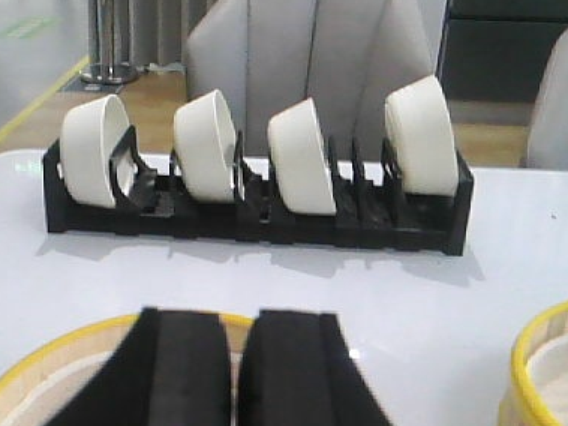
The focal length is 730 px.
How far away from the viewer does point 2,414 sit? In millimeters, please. 411 millimeters.
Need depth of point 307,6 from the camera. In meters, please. 1.538 meters.
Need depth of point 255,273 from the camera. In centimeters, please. 66.4 centimeters.
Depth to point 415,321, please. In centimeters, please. 61.1 centimeters.
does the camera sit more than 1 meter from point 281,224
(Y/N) N.
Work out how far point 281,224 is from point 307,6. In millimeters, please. 944 millimeters.
